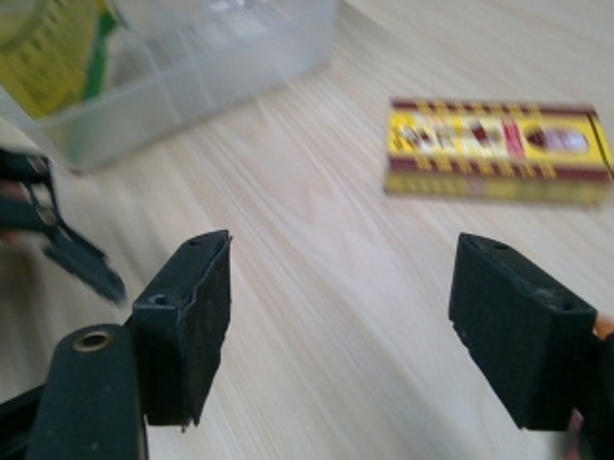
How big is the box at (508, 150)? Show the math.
Physical span ≈ 12.0 cm
Endpoints: (387, 143), (611, 156)
Apparent span = √((611 - 387)² + (156 - 143)²) = 224 px
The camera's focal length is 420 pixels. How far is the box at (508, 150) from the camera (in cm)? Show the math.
Depth = focal length · physical span / apparent span = 420 · 12.0 / 224 = 22.5 cm
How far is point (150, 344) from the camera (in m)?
0.066
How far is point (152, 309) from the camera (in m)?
0.065
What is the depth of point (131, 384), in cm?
5.5
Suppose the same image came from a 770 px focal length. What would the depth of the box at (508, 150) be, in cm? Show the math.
Depth = focal length · physical span / apparent span = 770 · 12.0 / 224 = 41.2 cm
